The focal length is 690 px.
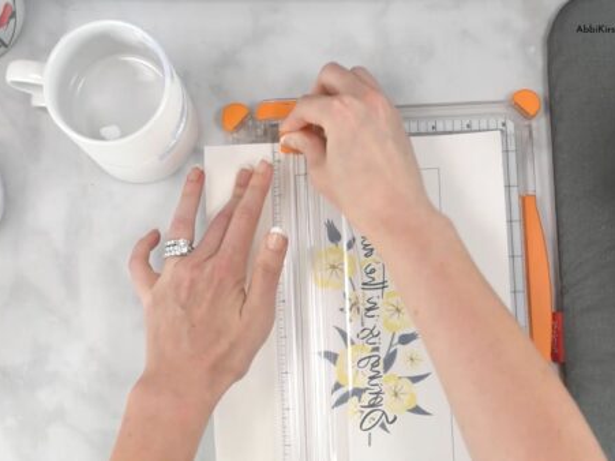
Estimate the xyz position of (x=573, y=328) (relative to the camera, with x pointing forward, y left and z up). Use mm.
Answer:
(566, -219, -80)

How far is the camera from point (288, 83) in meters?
0.60

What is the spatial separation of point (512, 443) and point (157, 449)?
0.23m

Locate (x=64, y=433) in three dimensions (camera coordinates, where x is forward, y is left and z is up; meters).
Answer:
(0.57, 0.20, -0.17)

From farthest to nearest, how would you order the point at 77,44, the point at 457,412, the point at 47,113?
the point at 47,113 → the point at 77,44 → the point at 457,412

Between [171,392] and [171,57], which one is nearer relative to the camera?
[171,392]

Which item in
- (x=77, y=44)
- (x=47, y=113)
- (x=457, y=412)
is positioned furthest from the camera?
(x=47, y=113)

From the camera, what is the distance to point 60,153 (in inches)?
23.6

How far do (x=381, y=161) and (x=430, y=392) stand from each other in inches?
7.7

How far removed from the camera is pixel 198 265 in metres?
0.52

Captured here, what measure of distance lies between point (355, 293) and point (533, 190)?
18 centimetres

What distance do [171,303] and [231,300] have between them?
0.15ft

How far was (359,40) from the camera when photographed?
1.98 ft

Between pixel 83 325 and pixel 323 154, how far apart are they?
252mm

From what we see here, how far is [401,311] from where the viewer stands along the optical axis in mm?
558

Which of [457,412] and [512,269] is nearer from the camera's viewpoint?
[457,412]

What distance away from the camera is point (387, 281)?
56 centimetres

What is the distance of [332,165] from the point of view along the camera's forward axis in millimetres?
499

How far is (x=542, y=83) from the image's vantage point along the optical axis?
1.97ft

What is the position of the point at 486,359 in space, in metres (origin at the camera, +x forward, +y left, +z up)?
(0.42, -0.11, -0.08)

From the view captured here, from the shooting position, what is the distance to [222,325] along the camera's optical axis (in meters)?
0.51

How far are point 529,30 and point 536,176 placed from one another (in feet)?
0.43

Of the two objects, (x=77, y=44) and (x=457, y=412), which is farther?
(x=77, y=44)
